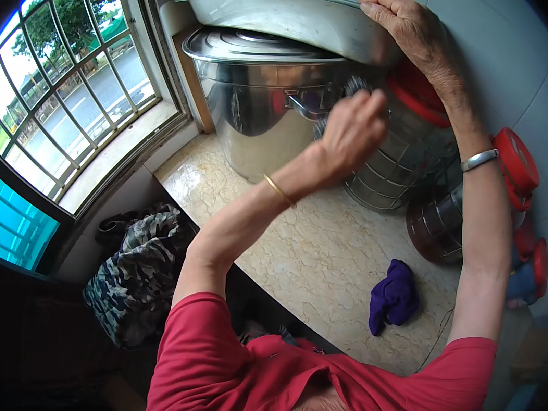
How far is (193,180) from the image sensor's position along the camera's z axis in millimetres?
629

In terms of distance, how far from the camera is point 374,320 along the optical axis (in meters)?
0.42

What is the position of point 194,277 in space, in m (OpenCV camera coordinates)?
(-0.095, 0.085, 0.229)

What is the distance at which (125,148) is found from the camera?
627 mm

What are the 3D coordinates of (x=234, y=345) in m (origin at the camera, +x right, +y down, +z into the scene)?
(-0.048, 0.166, 0.209)

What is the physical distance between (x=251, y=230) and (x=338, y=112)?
18.2 cm

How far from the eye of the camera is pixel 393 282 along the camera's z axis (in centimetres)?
42.9

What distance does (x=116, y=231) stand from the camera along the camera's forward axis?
55.2 centimetres

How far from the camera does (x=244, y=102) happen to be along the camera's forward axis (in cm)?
40.8

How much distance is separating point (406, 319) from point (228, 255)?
0.45 meters

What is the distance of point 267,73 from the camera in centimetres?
32.7

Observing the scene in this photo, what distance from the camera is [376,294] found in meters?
0.45

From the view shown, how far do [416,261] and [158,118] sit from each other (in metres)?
1.01

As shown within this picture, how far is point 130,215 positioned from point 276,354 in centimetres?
64.5

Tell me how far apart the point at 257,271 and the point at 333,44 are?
502mm

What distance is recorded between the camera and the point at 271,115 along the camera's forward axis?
450mm

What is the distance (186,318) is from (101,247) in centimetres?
63.8

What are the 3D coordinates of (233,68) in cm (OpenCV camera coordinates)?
(-7.8, -26.2, 33.9)
